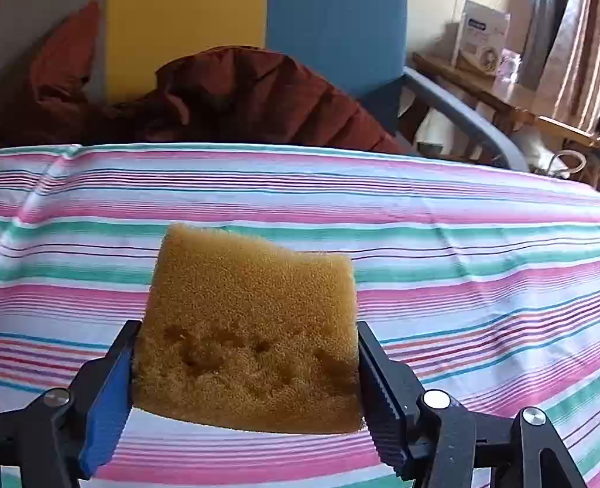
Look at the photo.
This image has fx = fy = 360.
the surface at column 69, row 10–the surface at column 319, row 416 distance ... 37.4 inches
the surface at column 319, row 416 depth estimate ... 3.4 inches
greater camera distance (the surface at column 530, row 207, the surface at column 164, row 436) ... the surface at column 530, row 207
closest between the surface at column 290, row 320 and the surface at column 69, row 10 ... the surface at column 290, row 320
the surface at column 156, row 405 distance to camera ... 3.3 inches
